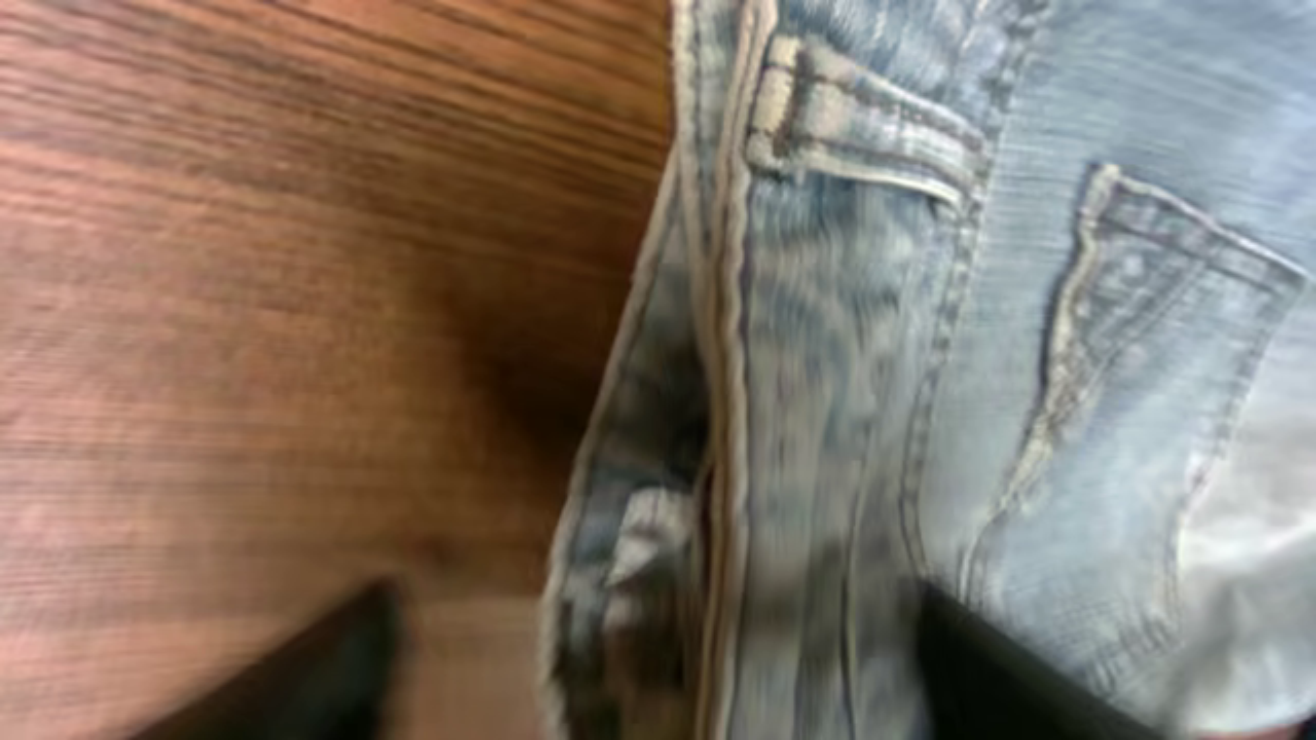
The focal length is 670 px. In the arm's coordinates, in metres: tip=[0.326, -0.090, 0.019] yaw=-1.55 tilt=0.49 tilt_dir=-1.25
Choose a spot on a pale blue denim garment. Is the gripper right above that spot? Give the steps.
Pale blue denim garment: at (994, 188)
Spot straight below the gripper: (569, 499)
Gap right in the image: about 0.092 m
Gap up in the image: about 0.056 m
Image right, in the arm's axes = (cos(yaw), sin(yaw)) = (cos(-1.55), sin(-1.55)) = (0.021, -1.000)
Image up, in the arm's axes = (-sin(yaw), cos(yaw)) = (1.000, 0.021)
Move = gap right * image right + gap up * image up = 0.092 * (0.021, -1.000) + 0.056 * (1.000, 0.021) = (0.058, -0.091) m
Goal = tip + move = (0.326, -0.090) + (0.058, -0.091) = (0.384, -0.181) m
Length of the move = sqrt(0.058^2 + (-0.091)^2) = 0.108 m
Lined up (within 0.02 m)? 0.108 >= 0.02, so no
